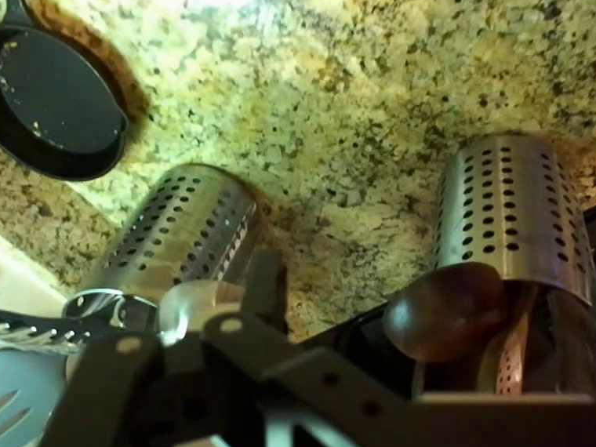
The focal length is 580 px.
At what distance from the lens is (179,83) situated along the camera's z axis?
532mm

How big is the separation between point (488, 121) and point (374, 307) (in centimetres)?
26.8

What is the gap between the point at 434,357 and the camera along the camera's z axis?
13.58 inches

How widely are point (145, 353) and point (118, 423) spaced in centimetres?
1.9

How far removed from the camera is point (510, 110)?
46.9 centimetres

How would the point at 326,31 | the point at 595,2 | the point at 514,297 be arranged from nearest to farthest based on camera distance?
the point at 514,297 < the point at 595,2 < the point at 326,31

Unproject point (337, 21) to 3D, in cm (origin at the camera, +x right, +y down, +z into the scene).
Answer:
(3.2, -16.2, 45.9)

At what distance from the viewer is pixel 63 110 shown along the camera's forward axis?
22.71 inches

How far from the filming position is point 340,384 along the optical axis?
0.297 ft

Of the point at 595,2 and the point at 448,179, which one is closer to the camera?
the point at 595,2

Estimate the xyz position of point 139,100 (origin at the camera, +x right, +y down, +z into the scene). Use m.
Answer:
(-0.149, -0.116, 0.555)

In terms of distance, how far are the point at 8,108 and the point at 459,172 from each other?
1.444ft

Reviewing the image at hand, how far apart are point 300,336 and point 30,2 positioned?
459 mm

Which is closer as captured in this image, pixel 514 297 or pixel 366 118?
pixel 514 297

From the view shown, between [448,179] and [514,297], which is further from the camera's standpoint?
[448,179]

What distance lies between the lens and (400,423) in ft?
0.27

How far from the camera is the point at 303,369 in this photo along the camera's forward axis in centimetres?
9.4

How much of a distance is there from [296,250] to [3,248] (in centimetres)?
29.0

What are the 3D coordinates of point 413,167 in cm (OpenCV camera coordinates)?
(10.7, -5.2, 52.7)

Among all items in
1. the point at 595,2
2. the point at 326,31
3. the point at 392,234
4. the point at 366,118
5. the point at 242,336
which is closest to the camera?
the point at 242,336

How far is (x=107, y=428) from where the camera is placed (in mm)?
88

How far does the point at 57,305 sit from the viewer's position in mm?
597

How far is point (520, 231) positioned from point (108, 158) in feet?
1.29
